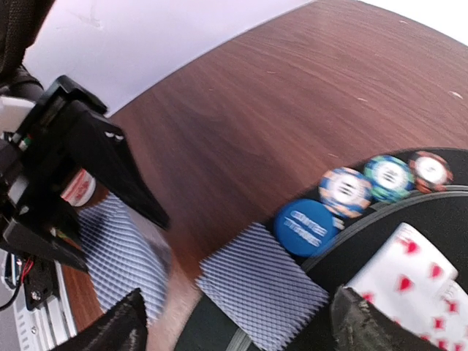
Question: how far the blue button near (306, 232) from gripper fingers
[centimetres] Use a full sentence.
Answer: Right now, the blue button near (306, 232) is 11.0 cm from the gripper tips.

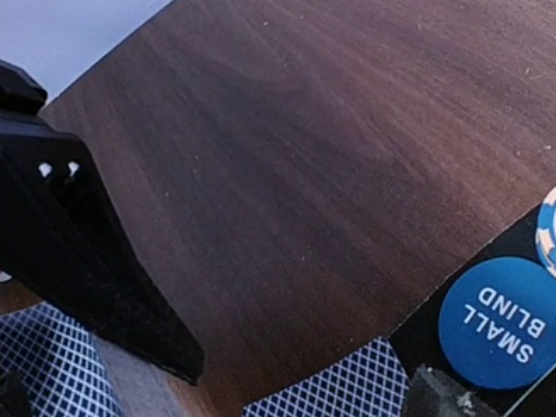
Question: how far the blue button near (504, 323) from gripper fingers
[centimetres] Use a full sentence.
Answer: Right now, the blue button near (504, 323) is 10.7 cm from the gripper tips.

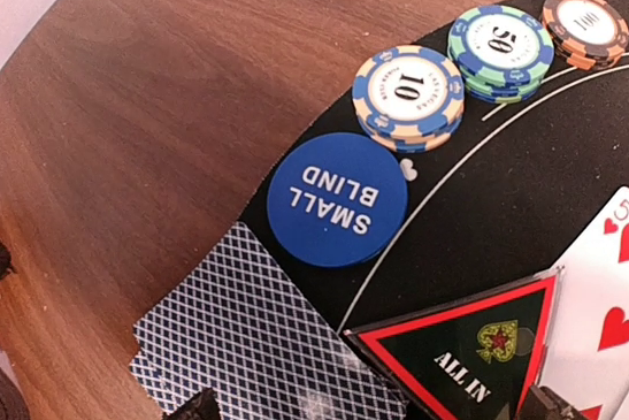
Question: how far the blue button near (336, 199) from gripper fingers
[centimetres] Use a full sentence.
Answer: Right now, the blue button near (336, 199) is 6.9 cm from the gripper tips.

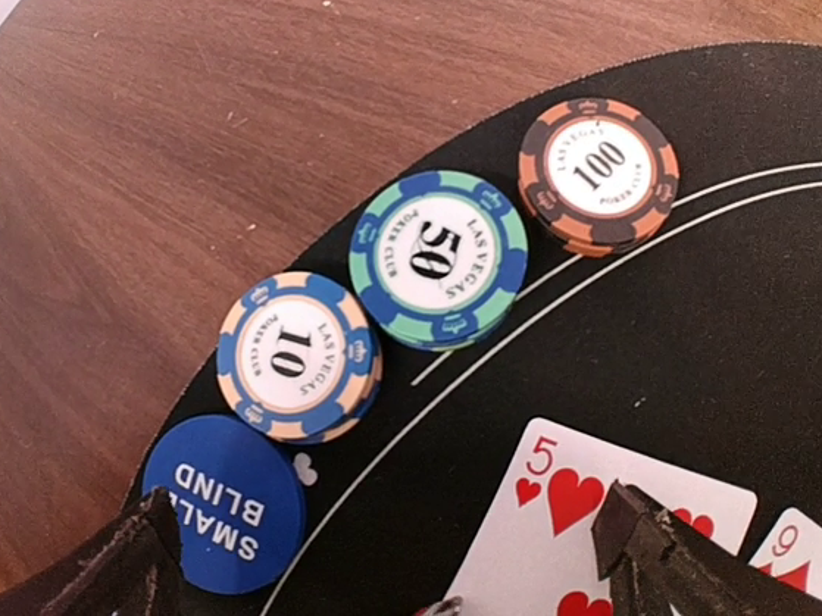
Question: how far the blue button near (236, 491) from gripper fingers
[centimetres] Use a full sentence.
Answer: Right now, the blue button near (236, 491) is 4.4 cm from the gripper tips.

